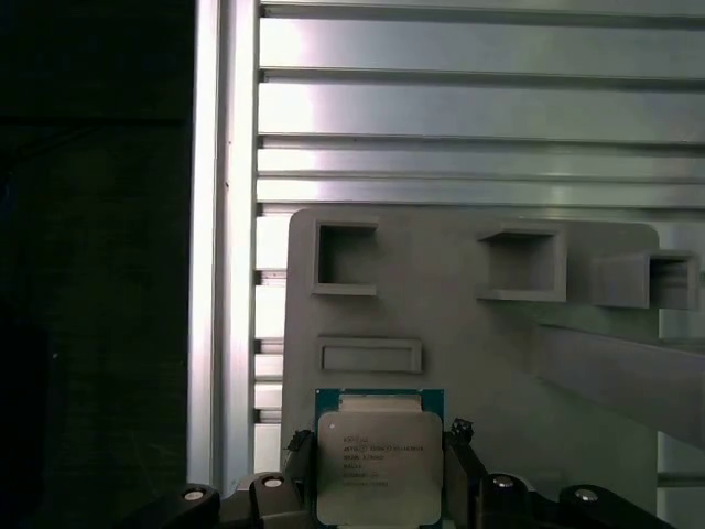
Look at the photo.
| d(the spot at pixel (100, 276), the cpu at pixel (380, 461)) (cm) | 111.5 |
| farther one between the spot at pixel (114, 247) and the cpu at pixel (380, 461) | spot at pixel (114, 247) |
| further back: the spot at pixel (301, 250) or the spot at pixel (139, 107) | spot at pixel (139, 107) |
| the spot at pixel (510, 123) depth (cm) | 26.1 |
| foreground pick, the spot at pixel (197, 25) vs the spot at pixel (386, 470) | spot at pixel (386, 470) |
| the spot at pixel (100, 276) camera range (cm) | 106.8 |
